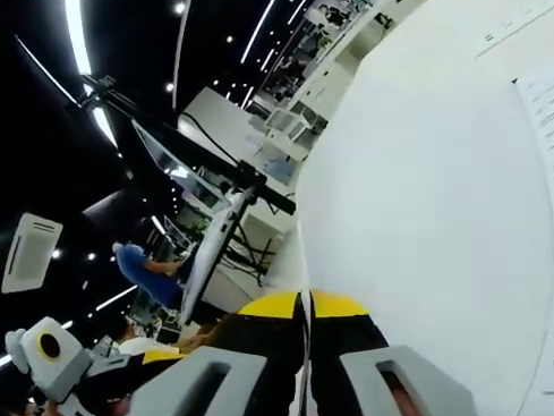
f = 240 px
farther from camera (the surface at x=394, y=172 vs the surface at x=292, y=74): surface at x=292, y=74
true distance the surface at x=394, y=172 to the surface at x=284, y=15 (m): 5.88
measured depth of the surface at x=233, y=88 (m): 4.94
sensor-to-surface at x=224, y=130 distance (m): 4.22
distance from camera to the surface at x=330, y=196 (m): 0.41
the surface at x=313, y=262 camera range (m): 0.34
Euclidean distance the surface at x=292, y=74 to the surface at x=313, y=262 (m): 4.96
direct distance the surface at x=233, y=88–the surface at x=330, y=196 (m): 5.37
